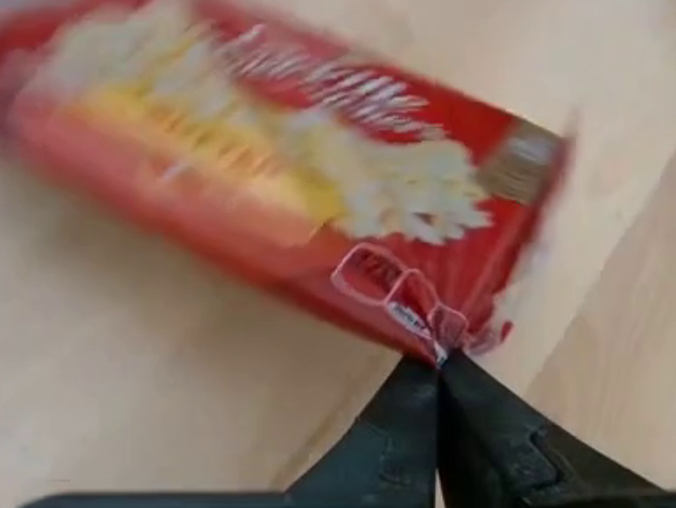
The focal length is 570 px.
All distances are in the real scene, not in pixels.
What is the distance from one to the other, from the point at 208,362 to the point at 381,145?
80 millimetres

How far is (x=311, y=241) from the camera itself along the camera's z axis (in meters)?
0.104

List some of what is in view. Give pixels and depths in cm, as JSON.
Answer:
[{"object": "bag", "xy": [422, 320], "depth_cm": 9.8}]

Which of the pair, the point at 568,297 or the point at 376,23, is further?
the point at 376,23

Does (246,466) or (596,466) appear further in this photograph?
(246,466)

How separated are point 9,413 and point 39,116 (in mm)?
75

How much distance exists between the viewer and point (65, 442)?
14.7 cm

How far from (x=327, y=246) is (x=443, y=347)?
0.027 m

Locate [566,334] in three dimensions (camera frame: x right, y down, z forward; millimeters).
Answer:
(80, 28, 192)

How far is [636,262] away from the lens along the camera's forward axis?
0.210 meters

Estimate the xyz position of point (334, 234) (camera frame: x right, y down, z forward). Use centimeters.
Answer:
(0.0, -0.3, 10.5)

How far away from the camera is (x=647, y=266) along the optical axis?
0.691 feet

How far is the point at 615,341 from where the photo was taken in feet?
0.641

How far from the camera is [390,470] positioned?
0.061 m

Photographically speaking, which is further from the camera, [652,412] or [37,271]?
[652,412]

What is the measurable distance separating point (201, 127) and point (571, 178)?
153 mm

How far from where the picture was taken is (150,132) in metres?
0.118

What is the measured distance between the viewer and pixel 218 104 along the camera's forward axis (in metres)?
0.126
